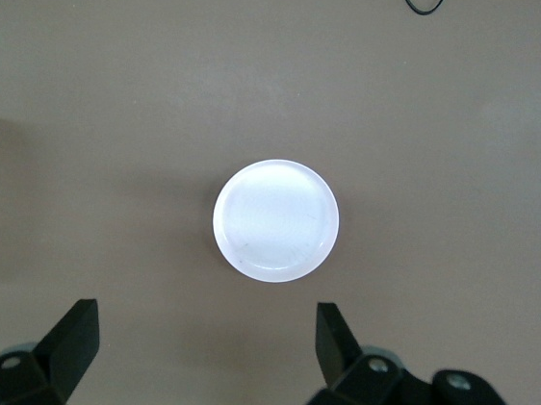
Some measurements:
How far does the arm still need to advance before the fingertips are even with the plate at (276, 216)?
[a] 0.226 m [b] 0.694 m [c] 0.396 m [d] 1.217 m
c
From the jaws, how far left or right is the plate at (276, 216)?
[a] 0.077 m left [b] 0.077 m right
b
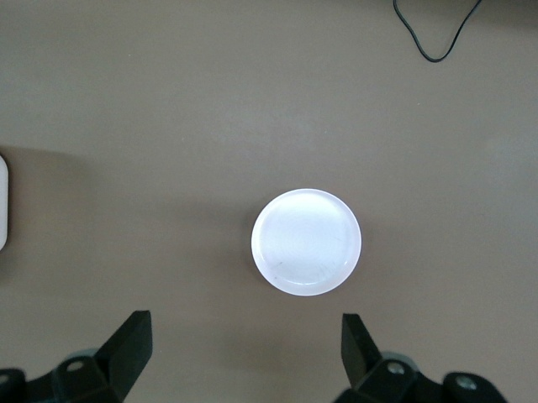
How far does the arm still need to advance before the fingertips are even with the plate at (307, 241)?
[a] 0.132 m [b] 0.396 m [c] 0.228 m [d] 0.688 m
b
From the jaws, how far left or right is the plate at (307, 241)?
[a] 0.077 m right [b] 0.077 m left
a
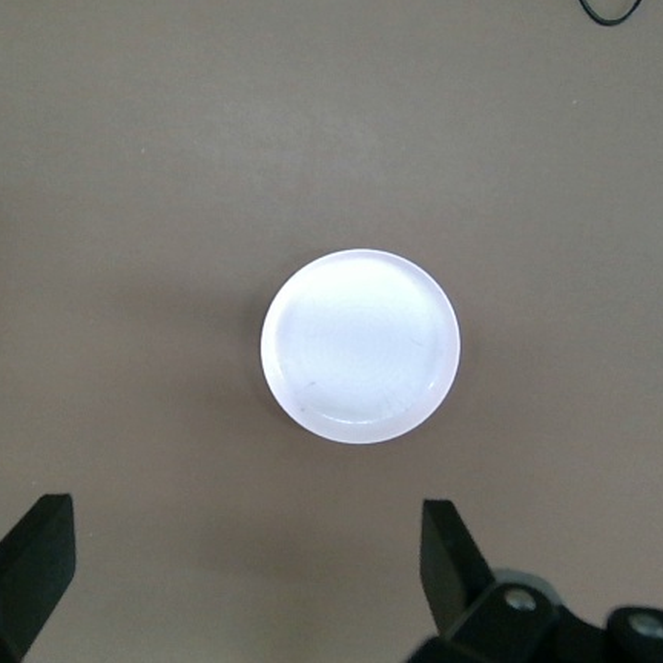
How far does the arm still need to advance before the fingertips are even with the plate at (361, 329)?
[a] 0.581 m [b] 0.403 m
b
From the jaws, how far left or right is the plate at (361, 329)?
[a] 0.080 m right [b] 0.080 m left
a
